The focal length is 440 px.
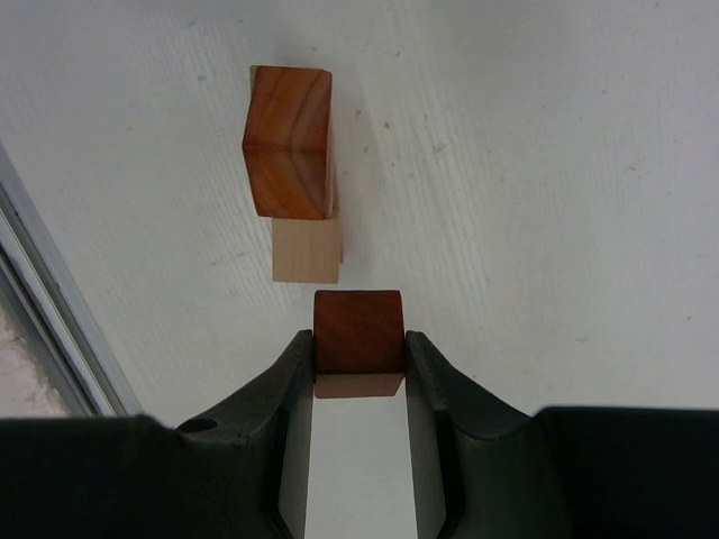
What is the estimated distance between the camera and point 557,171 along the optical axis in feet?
0.755

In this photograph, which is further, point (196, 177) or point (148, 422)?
point (196, 177)

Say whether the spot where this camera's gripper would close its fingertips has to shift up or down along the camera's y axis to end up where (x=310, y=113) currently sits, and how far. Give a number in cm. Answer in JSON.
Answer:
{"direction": "up", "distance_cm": 7.6}

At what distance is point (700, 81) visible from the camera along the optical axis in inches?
8.72

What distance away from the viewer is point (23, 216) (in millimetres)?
235

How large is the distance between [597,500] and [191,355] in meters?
0.253

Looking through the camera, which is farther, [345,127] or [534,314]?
[534,314]

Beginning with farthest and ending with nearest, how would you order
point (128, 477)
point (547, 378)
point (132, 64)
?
point (547, 378) → point (132, 64) → point (128, 477)

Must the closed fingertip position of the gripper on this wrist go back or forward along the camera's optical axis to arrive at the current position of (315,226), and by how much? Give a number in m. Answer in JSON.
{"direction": "forward", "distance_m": 0.040}

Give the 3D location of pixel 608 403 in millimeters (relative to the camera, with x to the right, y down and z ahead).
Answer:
(151, 80, 275)

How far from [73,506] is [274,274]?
6.59 inches

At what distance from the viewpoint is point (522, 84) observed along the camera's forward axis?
21.6cm

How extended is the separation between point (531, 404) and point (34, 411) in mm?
294

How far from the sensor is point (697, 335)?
0.264 m

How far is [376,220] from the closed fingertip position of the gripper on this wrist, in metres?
0.097

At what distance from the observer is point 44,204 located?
0.733ft

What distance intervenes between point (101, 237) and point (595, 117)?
263 mm

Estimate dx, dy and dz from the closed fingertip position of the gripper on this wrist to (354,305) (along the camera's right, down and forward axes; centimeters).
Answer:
(-0.3, -0.8, 0.2)

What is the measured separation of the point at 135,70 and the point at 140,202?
63 millimetres

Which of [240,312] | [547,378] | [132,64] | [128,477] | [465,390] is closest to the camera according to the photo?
[128,477]

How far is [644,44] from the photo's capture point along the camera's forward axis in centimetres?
21.4

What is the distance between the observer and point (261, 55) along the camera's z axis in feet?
0.679

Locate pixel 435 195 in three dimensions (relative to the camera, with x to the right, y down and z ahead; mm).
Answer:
(35, -42, 231)

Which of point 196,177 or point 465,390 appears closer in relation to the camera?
point 465,390

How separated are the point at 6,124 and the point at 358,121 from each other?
0.171 m

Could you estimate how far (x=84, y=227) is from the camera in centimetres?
22.8

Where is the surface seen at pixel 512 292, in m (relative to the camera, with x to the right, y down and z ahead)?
(0.082, 0.009, 0.250)
